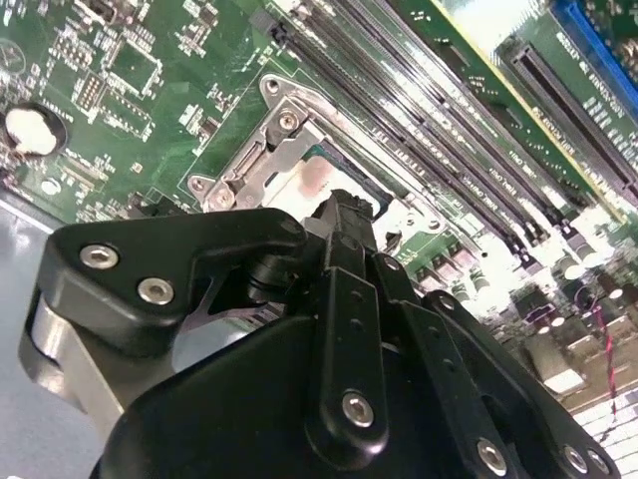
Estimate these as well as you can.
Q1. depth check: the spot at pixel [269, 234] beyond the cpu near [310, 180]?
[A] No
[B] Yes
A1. A

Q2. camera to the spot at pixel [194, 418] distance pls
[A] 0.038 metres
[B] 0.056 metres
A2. B

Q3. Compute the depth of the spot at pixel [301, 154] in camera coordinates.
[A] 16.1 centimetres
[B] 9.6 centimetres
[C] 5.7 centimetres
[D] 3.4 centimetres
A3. A

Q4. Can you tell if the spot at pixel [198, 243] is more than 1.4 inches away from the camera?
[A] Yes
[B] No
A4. A

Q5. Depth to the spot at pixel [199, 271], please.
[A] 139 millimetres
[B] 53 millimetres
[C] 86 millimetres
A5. C

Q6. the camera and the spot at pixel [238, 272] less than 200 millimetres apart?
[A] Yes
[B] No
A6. A

